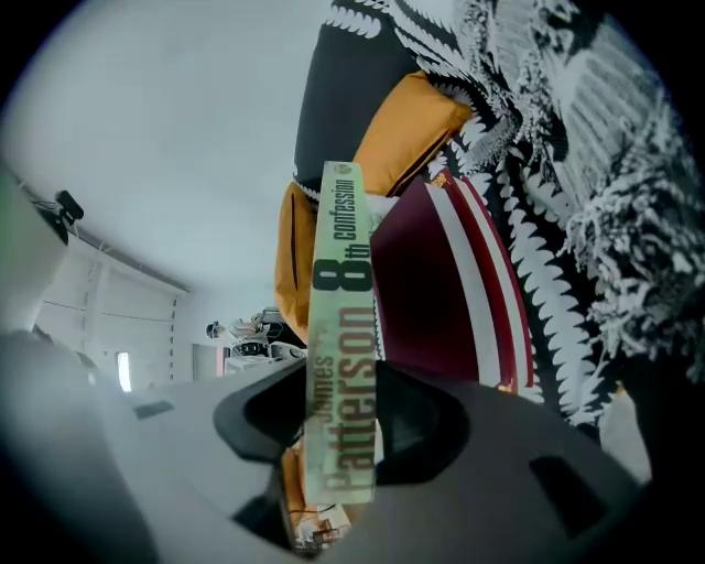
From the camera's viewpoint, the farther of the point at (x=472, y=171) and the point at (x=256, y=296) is the point at (x=256, y=296).
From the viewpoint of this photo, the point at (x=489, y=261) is 12.3 centimeters away.
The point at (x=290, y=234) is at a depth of 43.1 centimeters.
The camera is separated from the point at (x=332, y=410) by 7.3 centimeters.
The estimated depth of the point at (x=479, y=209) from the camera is 15.5 centimeters.
